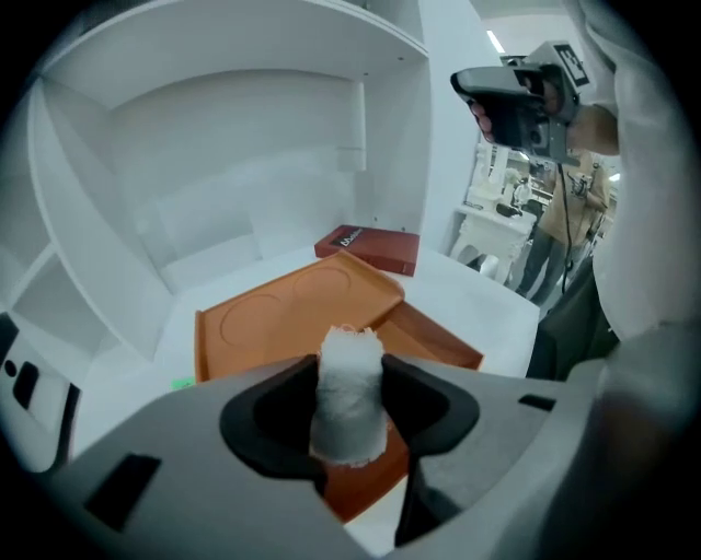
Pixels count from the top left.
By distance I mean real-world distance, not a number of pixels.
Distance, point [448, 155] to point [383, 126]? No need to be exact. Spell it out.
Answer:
Five hundred eighty-five millimetres.
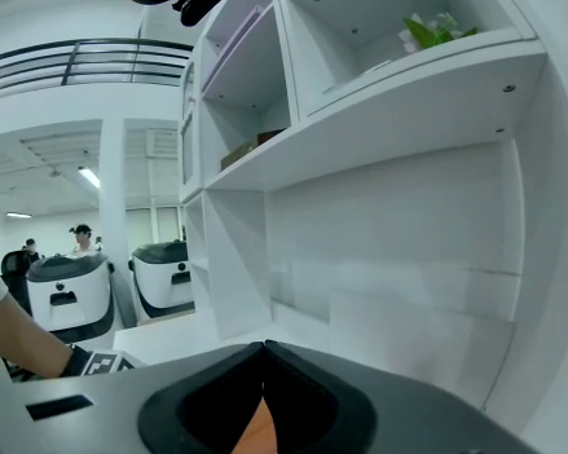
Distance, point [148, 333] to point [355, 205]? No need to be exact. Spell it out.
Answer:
Eight hundred seventy-two millimetres.
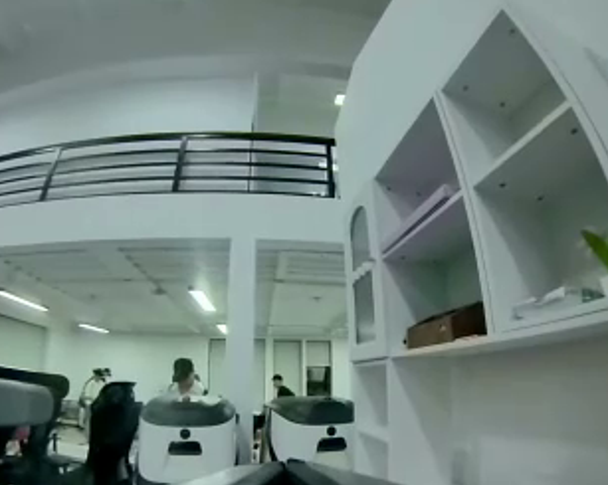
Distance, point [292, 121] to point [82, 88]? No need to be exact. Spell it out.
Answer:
Three thousand one hundred ninety-six millimetres.
